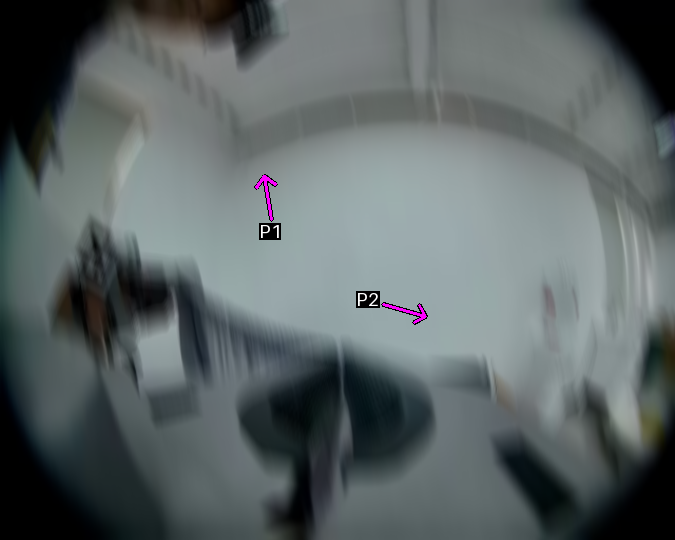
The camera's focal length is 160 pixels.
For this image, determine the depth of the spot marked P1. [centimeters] The depth is 146.3 centimetres.
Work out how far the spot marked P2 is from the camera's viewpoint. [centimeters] Maybe 96.7 centimetres.
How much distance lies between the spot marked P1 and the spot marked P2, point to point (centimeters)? Best guess: 196.0 centimetres.
